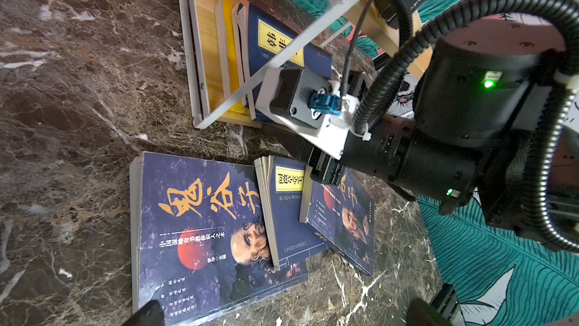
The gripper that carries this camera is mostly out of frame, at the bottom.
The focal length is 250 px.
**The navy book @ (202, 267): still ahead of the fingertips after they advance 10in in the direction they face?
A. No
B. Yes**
A

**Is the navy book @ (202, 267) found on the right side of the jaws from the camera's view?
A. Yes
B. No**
B

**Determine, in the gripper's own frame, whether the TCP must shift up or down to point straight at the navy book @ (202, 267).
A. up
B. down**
B

